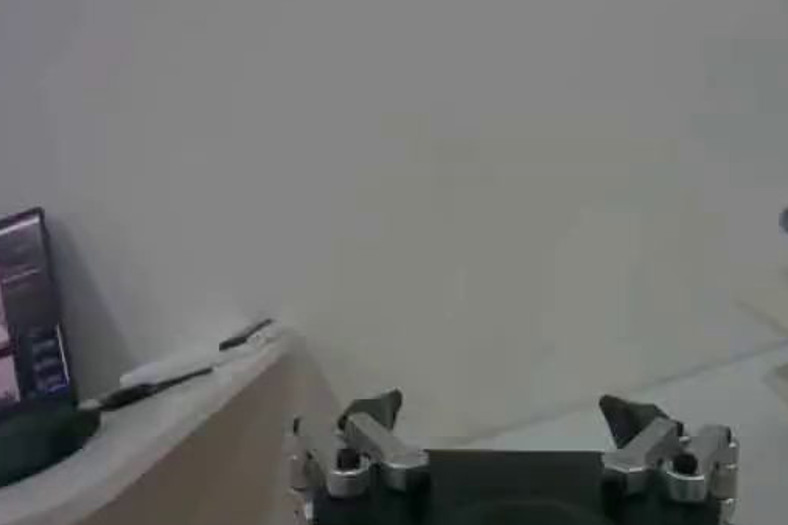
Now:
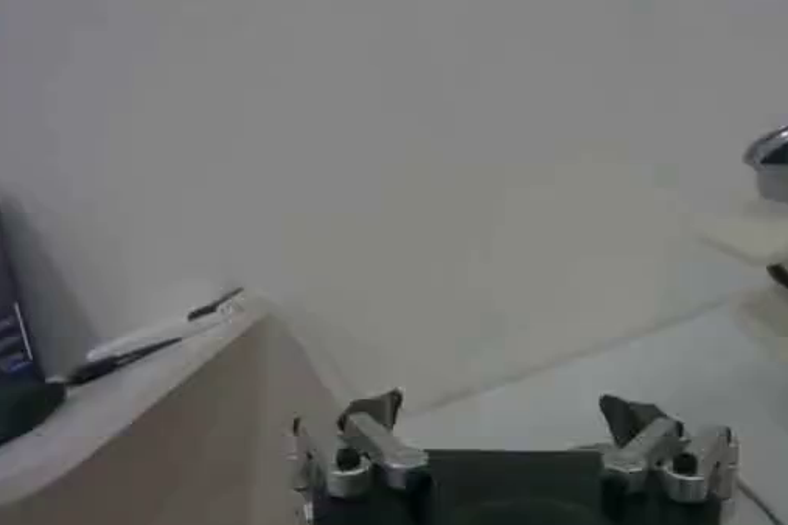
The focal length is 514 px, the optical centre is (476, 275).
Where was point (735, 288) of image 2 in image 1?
[765, 339]
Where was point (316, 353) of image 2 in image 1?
[340, 387]
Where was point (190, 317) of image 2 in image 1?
[221, 348]
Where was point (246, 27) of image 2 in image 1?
[291, 71]
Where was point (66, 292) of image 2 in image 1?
[104, 317]
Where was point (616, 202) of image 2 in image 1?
[645, 249]
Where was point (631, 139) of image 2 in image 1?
[662, 187]
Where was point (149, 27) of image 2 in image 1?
[201, 69]
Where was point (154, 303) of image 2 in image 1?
[187, 331]
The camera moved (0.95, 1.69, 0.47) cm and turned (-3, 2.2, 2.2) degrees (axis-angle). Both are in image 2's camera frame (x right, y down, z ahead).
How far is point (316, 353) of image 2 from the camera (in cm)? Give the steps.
Match in image 1: (340, 387)
Lens distortion: small
Corrected for the turn = (340, 387) rotated by (3, -2.2, -2.2) degrees = (324, 366)
Parallax in y = 366 - 353 = 13 px
Pixels from centre = 366 - 275 = 91 px
Depth = (focal length · move down - pixels from centre · move ahead) / parallax = (514 · 1.69 - 91 · 0.47) / 13 = (868.66 - 42.77) / 13 = 825.89 / 13 = 63.5 cm
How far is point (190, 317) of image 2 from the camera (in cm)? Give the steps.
Match in image 1: (221, 348)
Lens distortion: small
Corrected for the turn = (221, 348) rotated by (3, -2.2, -2.2) degrees = (200, 332)
Parallax in y = 332 - 317 = 15 px
Pixels from centre = 332 - 275 = 57 px
Depth = (focal length · move down - pixels from centre · move ahead) / parallax = (514 · 1.69 - 57 · 0.47) / 15 = (868.66 - 26.79) / 15 = 841.87 / 15 = 56.1 cm
